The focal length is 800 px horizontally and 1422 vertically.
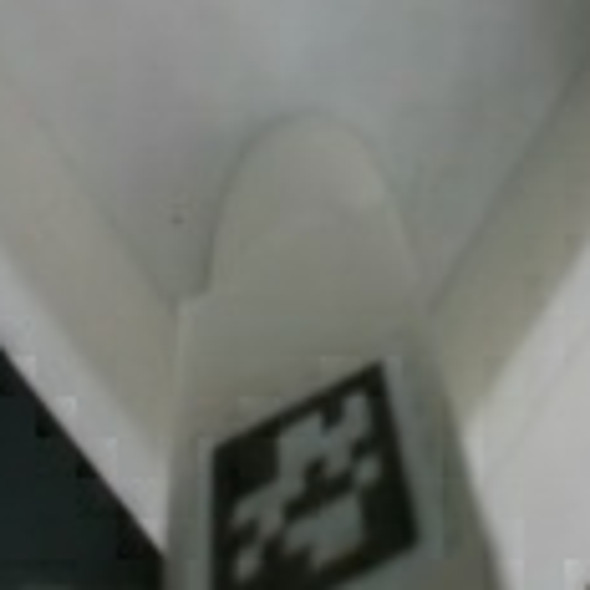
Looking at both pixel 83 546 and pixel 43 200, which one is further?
pixel 83 546

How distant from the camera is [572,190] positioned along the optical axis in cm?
12.1

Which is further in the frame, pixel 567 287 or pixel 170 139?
pixel 170 139

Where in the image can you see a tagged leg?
(312, 480)

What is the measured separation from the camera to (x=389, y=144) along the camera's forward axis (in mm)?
135

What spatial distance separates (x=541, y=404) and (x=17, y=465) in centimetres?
9.2

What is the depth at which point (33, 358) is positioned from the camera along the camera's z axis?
11.5 centimetres

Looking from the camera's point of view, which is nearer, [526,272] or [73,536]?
[526,272]

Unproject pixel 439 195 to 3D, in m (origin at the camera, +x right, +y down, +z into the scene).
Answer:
(0.025, -0.010, 0.137)

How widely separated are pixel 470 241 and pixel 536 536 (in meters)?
0.031

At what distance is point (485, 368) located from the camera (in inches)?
4.76

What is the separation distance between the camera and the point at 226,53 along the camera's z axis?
0.430ft

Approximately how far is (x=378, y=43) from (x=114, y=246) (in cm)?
4.8

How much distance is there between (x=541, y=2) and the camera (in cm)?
13.0

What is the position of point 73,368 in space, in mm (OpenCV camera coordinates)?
(-30, 6, 115)

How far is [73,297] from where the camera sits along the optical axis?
120 mm

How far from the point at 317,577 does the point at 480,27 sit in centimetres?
7.7

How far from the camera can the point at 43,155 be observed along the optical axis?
0.131 m
